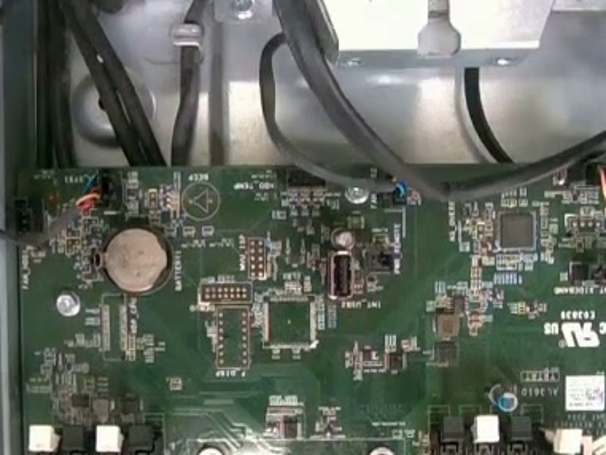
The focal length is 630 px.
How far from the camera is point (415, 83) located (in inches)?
8.73

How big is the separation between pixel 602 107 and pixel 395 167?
9.8 centimetres

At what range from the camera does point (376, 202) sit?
20.6 cm

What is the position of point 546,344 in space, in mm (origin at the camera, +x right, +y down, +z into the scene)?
(79, 38, 204)

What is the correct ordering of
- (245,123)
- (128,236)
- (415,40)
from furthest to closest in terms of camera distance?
(245,123), (128,236), (415,40)

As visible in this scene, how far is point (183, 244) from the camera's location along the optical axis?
0.204m

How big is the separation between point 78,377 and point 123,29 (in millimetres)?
121

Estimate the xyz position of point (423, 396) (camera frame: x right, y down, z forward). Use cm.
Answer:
(3.9, 5.5, 20.2)

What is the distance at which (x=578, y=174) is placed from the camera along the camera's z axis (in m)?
0.205

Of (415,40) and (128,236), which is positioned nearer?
(415,40)

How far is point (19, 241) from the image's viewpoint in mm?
184

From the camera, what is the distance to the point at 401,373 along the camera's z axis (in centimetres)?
20.2

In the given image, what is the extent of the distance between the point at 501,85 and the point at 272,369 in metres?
0.124

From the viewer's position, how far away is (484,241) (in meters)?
0.206

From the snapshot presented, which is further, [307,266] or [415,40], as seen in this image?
[307,266]

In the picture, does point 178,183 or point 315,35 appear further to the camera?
point 178,183

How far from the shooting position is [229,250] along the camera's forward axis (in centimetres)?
20.4

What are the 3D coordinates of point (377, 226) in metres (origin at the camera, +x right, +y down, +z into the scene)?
(0.024, 0.000, 0.205)

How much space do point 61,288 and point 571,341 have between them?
6.56 inches

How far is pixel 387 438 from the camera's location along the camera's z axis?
0.659ft

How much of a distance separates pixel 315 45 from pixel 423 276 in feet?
0.304

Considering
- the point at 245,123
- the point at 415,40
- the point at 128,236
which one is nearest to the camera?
the point at 415,40

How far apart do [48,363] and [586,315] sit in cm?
17.6
